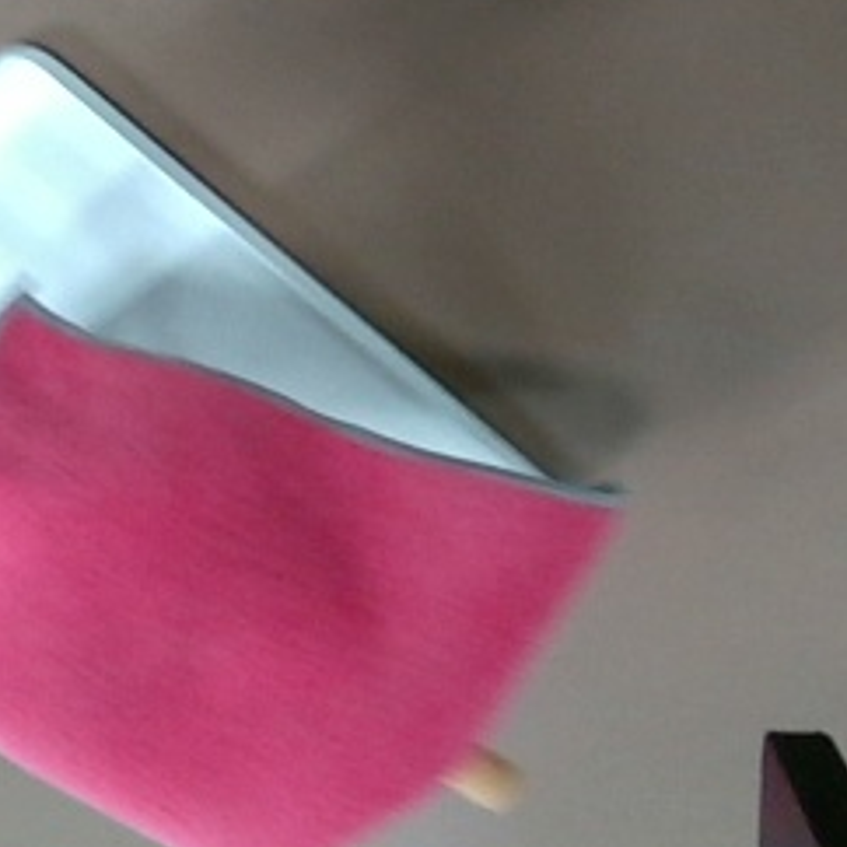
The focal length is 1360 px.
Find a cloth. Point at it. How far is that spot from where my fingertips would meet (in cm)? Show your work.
Where the fingertips would meet: pixel (366, 755), depth ≈ 16.4 cm
Cloth: pixel (225, 614), depth ≈ 34.7 cm
Ahead = object depth - fingertip depth = 34.7 - 16.4 = 18.3 cm
Right of the fingertips ≈ -4.8 cm
Down from the fingertips ≈ 3.3 cm
Straight-line distance = sqrt(ahead^2 + right^2 + down^2) = sqrt(18.3^2 + (-4.8)^2 + 3.3^2) = 19.2 cm
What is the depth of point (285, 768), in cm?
36.0
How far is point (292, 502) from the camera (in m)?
0.357
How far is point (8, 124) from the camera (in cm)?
38.8
